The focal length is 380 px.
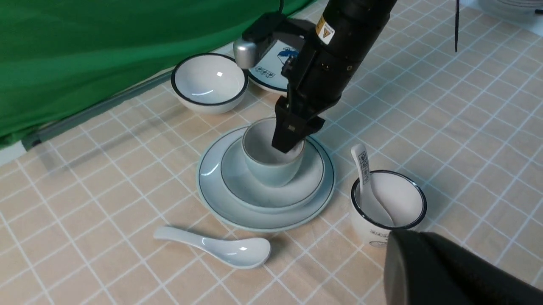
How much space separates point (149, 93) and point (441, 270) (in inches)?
23.52

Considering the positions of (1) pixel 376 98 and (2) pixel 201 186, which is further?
(1) pixel 376 98

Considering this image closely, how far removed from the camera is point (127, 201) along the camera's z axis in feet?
1.598

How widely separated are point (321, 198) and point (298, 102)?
0.449ft

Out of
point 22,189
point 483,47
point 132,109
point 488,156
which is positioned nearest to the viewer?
point 22,189

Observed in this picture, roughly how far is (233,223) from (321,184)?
0.374 ft

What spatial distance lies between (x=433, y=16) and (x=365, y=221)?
58.8 cm

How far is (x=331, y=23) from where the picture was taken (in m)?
0.351

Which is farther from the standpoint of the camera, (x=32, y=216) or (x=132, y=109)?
(x=132, y=109)

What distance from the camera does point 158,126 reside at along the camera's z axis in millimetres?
575

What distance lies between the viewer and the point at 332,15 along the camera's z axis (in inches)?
13.73

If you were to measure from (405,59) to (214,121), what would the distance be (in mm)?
364

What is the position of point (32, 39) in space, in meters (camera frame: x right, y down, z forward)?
(-0.320, -0.157, 0.511)

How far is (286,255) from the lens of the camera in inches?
17.26

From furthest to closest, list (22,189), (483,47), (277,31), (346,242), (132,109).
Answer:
(483,47) > (132,109) > (22,189) > (346,242) > (277,31)

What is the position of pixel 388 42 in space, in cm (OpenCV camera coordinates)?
(21.8, -21.7, 72.7)

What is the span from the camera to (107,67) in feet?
1.944

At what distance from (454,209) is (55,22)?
22.75 inches

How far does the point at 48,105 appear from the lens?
566 millimetres

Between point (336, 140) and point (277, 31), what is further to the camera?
point (336, 140)

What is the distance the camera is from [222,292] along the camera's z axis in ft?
1.348

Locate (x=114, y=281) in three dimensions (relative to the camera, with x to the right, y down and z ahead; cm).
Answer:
(-17.1, 13.5, 41.7)

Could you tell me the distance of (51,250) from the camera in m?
0.440
